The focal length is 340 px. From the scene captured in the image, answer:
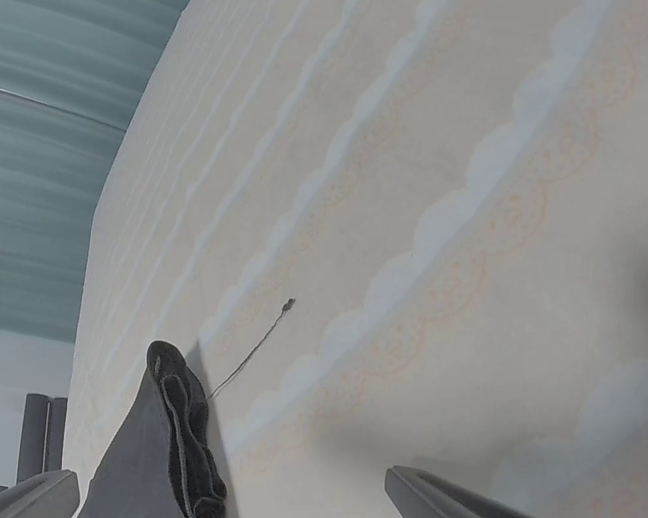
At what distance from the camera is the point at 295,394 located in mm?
140

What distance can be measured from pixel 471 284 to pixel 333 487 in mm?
85

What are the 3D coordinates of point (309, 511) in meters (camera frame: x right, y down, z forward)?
(0.000, 0.098, 0.112)

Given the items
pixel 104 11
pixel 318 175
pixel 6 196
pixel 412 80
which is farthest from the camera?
pixel 6 196

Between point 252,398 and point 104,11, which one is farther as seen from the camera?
point 104,11

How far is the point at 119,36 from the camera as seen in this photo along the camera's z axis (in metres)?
1.129

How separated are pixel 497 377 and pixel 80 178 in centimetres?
185.1

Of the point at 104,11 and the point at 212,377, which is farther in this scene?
the point at 104,11

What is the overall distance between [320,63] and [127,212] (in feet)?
1.641

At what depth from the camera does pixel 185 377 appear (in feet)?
0.613

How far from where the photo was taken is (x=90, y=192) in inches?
57.32

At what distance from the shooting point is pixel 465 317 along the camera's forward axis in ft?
0.339

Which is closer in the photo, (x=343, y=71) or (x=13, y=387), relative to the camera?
(x=343, y=71)

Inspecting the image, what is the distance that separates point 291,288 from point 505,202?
99mm

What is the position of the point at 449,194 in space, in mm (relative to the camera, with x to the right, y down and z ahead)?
(44, -23, 120)

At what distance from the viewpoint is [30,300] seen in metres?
1.627

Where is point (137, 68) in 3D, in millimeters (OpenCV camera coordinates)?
(-749, -871, 1240)

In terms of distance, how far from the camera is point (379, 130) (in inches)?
6.05

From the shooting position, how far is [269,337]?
164 millimetres

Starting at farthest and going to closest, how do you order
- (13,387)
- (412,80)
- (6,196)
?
(13,387)
(6,196)
(412,80)

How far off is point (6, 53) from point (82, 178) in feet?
2.302

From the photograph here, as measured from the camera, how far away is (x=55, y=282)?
5.397 ft

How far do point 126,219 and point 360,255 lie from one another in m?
0.556
